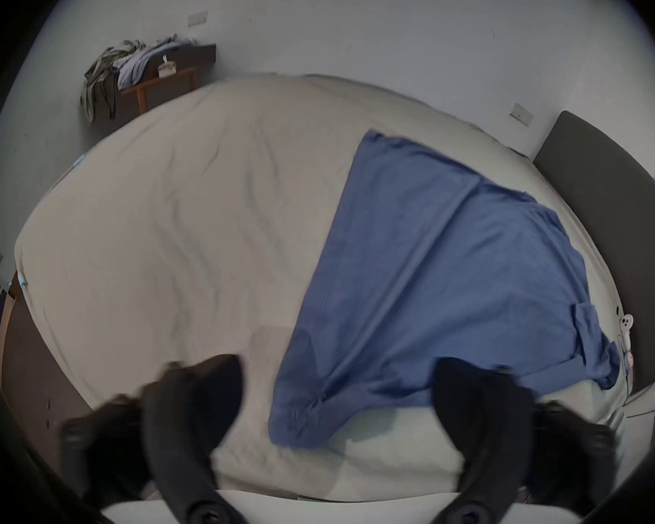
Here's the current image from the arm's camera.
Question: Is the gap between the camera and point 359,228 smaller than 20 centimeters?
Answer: No.

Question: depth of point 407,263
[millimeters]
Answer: Approximately 227 millimeters.

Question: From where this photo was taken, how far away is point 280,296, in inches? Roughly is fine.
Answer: Approximately 7 inches.

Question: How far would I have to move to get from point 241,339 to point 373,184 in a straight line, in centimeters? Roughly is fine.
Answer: Approximately 27 centimeters.

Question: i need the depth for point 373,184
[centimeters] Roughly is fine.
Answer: Approximately 31 centimeters.

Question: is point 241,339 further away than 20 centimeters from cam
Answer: No.

